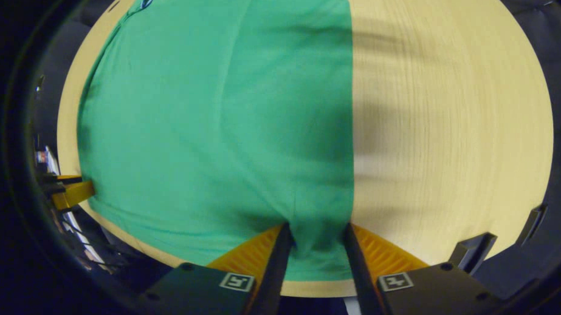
### Which one's further back, the spot at <177, 165> or the spot at <329, 27>?
a) the spot at <177, 165> b) the spot at <329, 27>
a) the spot at <177, 165>

### Estimate the distance from the camera to the spot at <386, 40>.
a) 5.4 cm b) 10.9 cm c) 22.0 cm d) 44.6 cm
b) 10.9 cm

### Is the shirt at <218, 101> more distant from the camera than 10 cm?
a) Yes b) No
a) Yes

